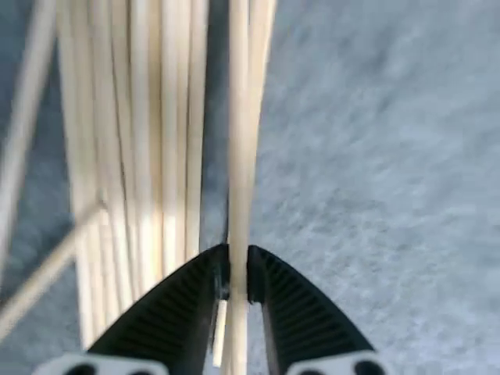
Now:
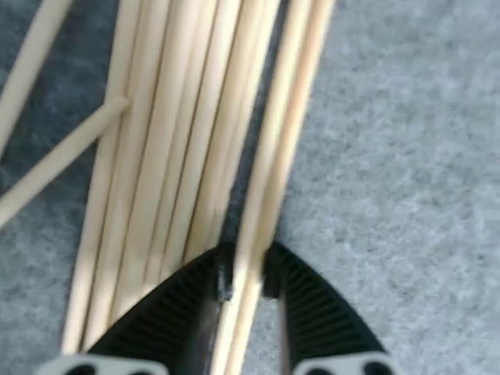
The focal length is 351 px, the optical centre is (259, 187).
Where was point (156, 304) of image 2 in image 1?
on the gripper
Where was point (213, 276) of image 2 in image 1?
on the gripper
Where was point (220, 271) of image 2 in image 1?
on the gripper
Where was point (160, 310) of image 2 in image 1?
on the gripper
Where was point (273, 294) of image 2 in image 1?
on the gripper
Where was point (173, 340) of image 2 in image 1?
on the gripper
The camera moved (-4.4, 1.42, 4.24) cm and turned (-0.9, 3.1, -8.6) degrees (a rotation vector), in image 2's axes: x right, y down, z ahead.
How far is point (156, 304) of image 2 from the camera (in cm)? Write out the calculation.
In image 1: it moves with the camera, so can't triangulate
Estimated depth ≈ 9.3 cm
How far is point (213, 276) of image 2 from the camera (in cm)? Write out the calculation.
In image 1: it moves with the camera, so can't triangulate
Estimated depth ≈ 10.5 cm
